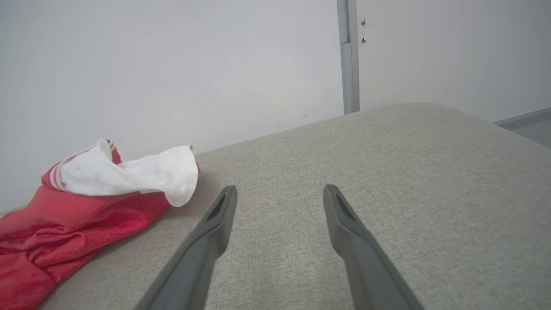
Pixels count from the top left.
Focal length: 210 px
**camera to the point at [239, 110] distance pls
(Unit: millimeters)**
479 millimeters.

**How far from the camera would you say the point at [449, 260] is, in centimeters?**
13.3 centimeters.

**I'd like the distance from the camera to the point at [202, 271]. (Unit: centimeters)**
7.0 centimeters.

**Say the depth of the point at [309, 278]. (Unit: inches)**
5.7 inches.

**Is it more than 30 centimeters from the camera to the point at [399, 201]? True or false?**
False.

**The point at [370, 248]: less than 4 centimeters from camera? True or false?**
False.

